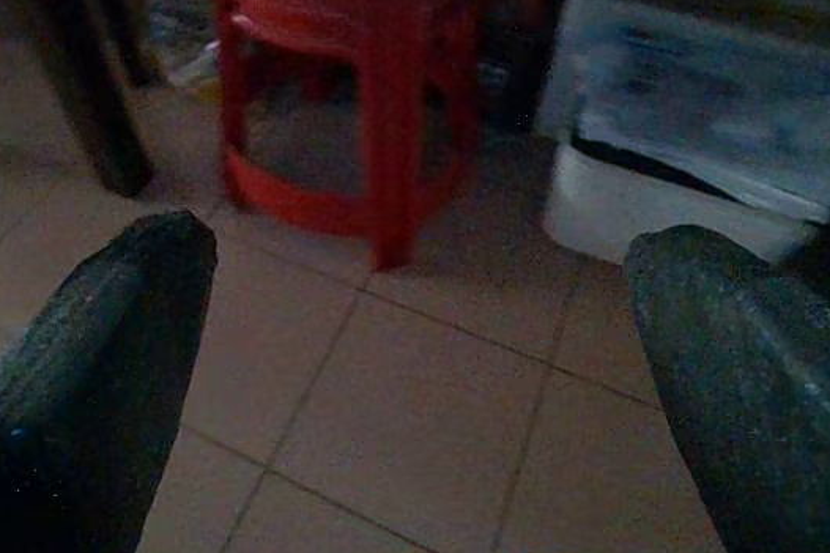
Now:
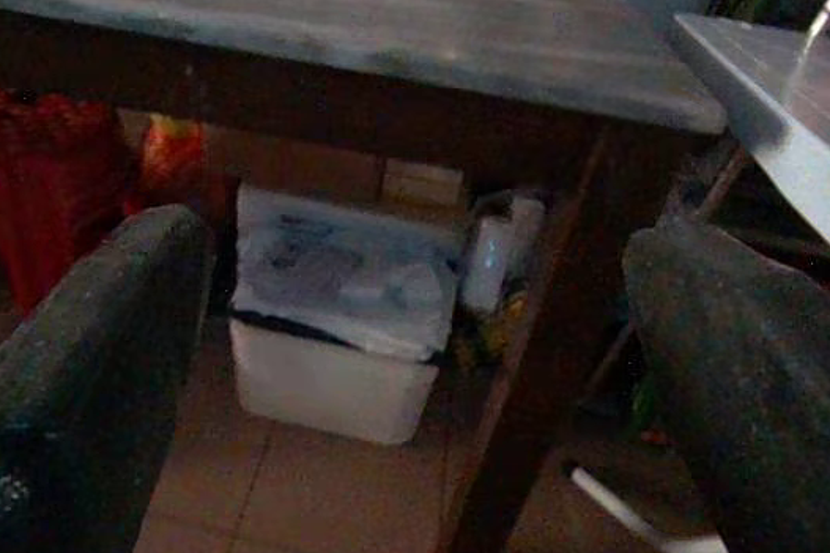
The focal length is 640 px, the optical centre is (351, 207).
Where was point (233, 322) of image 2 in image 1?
[567, 148]
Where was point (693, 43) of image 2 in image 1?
out of view
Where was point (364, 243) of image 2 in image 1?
[736, 69]
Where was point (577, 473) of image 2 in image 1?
out of view
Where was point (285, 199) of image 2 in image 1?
[634, 7]
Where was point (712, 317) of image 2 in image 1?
on the gripper
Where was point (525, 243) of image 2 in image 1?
out of view
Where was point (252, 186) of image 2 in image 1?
out of view
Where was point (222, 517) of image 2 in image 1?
[537, 345]
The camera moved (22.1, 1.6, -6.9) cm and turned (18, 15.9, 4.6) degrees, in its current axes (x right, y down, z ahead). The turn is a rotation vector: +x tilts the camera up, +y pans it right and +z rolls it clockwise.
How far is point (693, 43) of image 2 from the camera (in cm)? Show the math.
Match in image 1: out of view, so can't triangulate
Depth by eye: about 64.0 cm
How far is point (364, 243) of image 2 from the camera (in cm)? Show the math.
Match in image 1: (736, 69)
Lens distortion: small
Corrected for the turn = (736, 69) rotated by (-18, -15.9, -4.6) degrees = (515, 257)
Shift in x = 515 - 364 = 151 px
Pixels from centre = 515 - 351 = 164 px
Depth = (focal length * move right - pixels from centre * move ahead) / shift = (640 * 22.1 - 164 * (-6.9)) / 151 = (14144 - (-1131.6)) / 151 = 15275.6 / 151 = 101.2 cm
